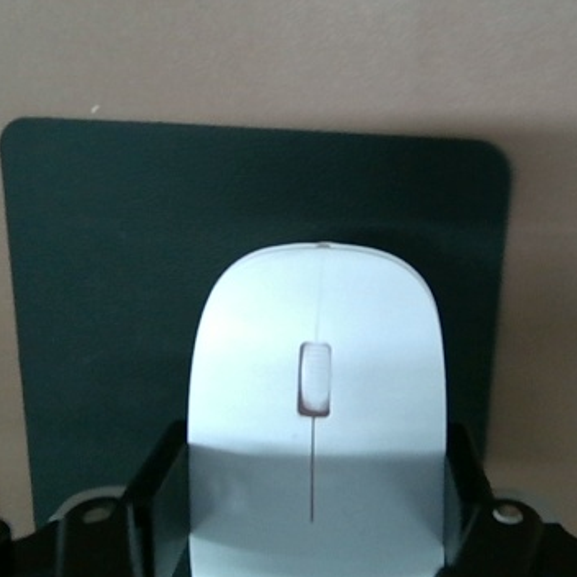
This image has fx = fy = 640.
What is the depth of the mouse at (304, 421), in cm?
13.9
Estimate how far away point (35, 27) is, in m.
0.195
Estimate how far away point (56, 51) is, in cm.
19.6
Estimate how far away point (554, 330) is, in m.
0.198
